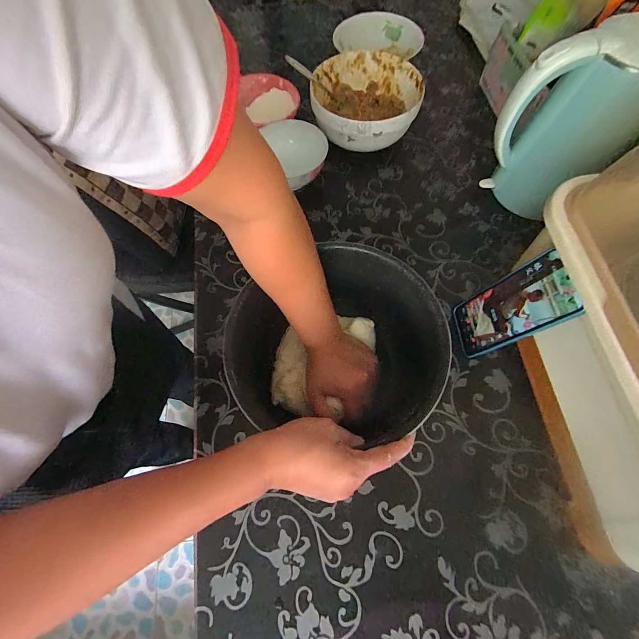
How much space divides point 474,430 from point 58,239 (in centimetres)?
48.9

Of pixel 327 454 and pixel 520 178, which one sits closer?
pixel 327 454

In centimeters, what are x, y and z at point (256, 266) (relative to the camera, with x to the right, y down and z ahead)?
(-6.1, -5.1, 30.1)

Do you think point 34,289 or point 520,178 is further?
point 520,178

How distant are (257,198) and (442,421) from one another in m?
0.382

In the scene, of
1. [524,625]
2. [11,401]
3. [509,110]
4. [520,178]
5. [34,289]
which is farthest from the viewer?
[520,178]

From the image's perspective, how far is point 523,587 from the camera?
37.6 centimetres

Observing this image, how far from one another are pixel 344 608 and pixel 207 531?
186mm

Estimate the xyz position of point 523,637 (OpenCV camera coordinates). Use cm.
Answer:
(23.4, 36.5, 35.9)

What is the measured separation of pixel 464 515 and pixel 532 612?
0.117 metres

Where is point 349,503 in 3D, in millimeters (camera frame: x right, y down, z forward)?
(39, 237, 403)

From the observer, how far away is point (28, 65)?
10.6cm

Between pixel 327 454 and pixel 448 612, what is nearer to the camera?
pixel 327 454

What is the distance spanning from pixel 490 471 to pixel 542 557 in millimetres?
106

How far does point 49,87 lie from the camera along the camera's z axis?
113 millimetres

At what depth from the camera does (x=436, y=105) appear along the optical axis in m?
0.756

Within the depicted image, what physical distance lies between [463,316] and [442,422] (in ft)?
0.525

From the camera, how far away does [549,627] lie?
1.189ft

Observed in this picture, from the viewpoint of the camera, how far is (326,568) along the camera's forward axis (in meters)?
0.378

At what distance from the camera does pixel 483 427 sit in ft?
1.446

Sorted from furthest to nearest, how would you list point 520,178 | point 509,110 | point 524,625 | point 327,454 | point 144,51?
1. point 520,178
2. point 509,110
3. point 524,625
4. point 327,454
5. point 144,51

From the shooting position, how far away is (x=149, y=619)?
3.315 ft

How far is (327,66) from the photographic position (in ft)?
2.107
